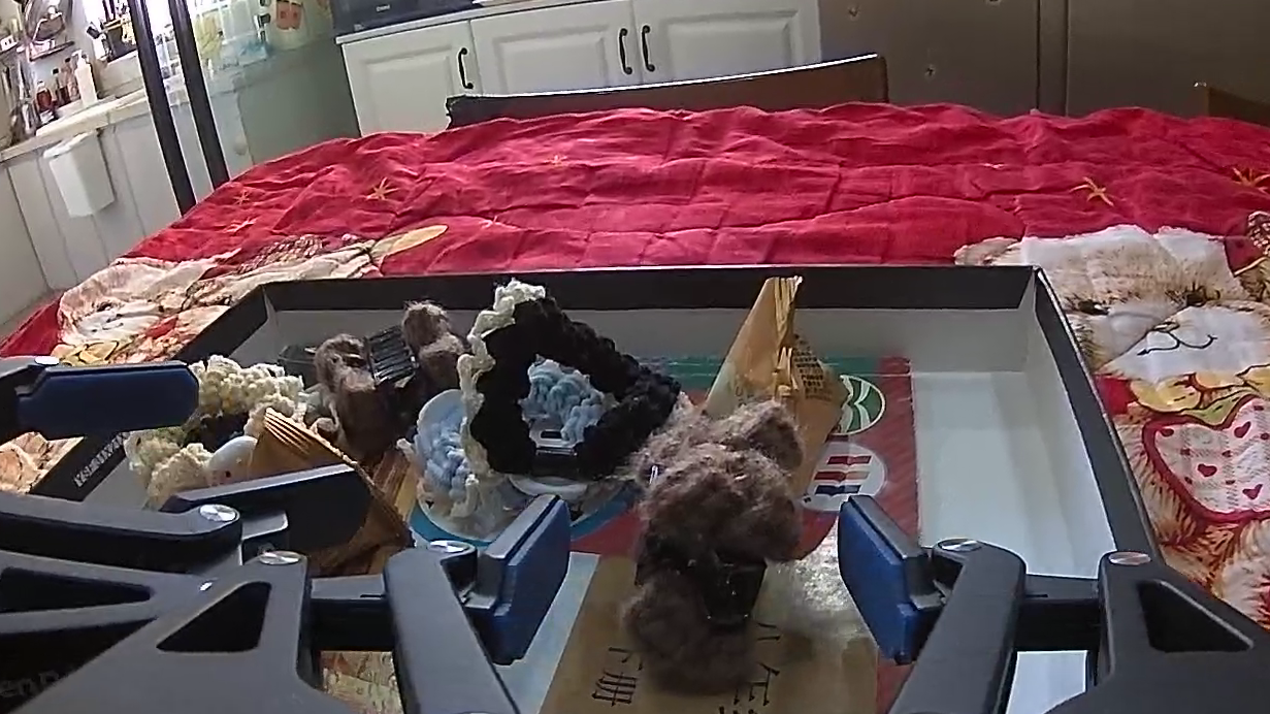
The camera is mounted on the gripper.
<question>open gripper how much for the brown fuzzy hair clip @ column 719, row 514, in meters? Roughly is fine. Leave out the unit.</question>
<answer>0.03</answer>
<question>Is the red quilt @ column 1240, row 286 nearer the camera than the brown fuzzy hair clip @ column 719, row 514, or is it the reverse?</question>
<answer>brown fuzzy hair clip</answer>
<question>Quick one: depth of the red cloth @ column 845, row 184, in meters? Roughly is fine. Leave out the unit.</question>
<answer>0.43</answer>
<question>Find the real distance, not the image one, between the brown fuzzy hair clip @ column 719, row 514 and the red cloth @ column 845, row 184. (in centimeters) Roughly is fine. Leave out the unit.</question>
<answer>32</answer>
